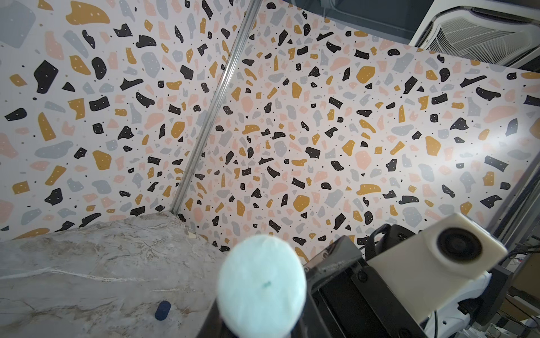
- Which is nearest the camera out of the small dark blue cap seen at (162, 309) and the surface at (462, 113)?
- Comparing the small dark blue cap seen at (162, 309) and the surface at (462, 113), the smaller distance from the camera belongs to the small dark blue cap seen at (162, 309).
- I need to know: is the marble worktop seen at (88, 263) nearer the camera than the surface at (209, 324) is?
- No.
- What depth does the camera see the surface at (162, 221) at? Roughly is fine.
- From the viewpoint of this photo, the surface at (162, 221) is 0.73 metres away.
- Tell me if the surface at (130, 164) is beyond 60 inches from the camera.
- No.
